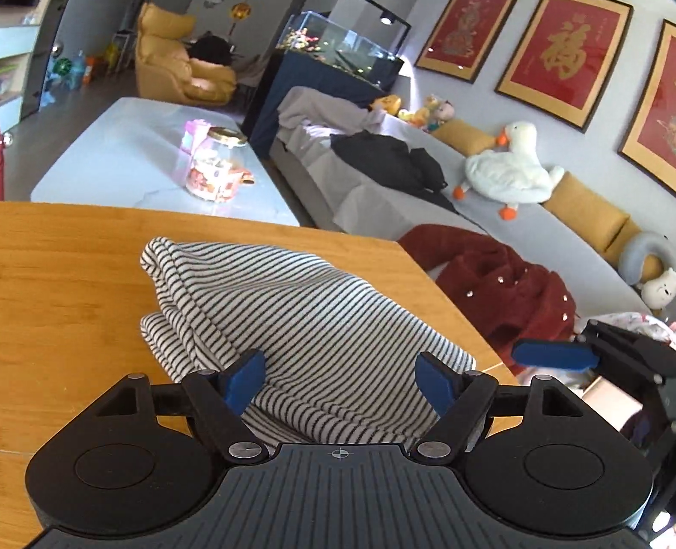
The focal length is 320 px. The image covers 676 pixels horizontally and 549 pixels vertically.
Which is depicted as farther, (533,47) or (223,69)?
(223,69)

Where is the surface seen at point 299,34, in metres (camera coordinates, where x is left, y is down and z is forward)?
(0.276, -1.736, 1.831)

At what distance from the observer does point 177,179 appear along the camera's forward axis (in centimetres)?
63.5

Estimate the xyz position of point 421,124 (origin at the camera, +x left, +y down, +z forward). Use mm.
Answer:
(-589, -1060, 2031)

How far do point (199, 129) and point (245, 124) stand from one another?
1885mm

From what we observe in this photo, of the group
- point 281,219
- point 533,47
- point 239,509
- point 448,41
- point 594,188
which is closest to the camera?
point 239,509

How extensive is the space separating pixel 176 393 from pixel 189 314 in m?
0.07

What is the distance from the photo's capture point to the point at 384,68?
229.9 centimetres

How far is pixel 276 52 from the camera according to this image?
2038 millimetres

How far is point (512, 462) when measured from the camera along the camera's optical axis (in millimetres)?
48

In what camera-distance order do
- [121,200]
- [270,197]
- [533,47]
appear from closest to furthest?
[121,200], [270,197], [533,47]

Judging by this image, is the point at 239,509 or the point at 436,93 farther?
the point at 436,93

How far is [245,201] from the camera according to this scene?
68.9 centimetres

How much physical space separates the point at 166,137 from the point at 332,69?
5.687ft

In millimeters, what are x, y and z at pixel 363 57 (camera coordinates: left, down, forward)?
(-211, -1798, 2214)

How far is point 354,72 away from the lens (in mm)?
2267

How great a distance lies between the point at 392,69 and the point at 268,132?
120.5cm

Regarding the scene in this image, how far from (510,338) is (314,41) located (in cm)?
234.6

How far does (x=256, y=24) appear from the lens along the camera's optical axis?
4.16 meters

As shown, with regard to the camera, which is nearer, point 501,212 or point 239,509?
point 239,509

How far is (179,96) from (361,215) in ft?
4.71

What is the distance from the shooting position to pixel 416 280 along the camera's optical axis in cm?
45.3

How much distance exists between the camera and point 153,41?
155.1 cm
